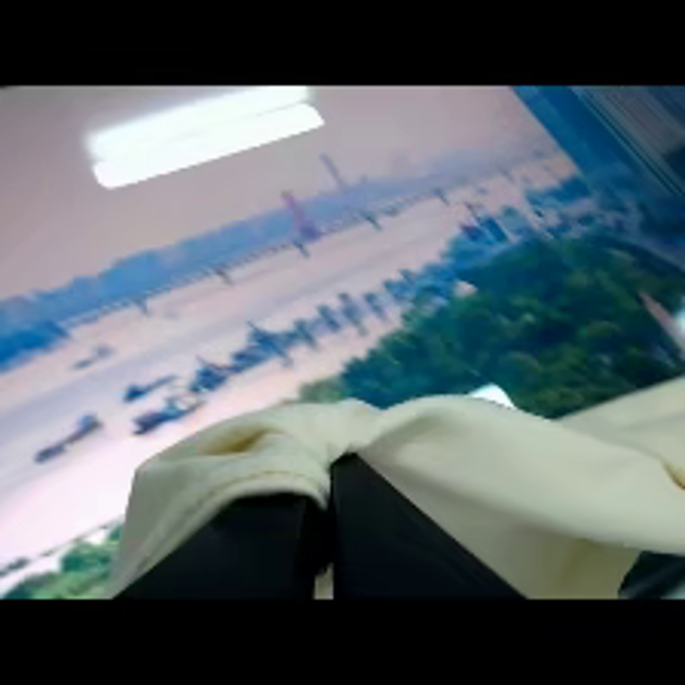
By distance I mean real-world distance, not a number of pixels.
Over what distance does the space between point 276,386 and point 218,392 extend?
0.190ft

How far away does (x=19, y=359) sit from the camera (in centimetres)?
72.9

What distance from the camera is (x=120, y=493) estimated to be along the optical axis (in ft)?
2.21

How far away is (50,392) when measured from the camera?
0.71 metres

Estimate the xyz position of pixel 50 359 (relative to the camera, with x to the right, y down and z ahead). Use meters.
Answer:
(-0.268, 0.005, 0.732)

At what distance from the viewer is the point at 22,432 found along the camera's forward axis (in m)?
0.69

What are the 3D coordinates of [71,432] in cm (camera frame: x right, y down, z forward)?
(-23.5, 7.5, 69.7)

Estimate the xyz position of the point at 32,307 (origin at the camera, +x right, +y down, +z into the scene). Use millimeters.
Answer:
(-296, -48, 758)

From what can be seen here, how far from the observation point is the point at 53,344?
739mm

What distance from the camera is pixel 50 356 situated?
733 mm

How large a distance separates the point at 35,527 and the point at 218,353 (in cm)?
23.6

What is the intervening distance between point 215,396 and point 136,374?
83mm

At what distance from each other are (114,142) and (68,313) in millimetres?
240

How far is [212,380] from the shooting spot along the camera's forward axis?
733 mm

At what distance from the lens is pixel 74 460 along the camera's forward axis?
26.96 inches

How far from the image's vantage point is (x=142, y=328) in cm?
75.5

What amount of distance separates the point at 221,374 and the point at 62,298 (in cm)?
18.9
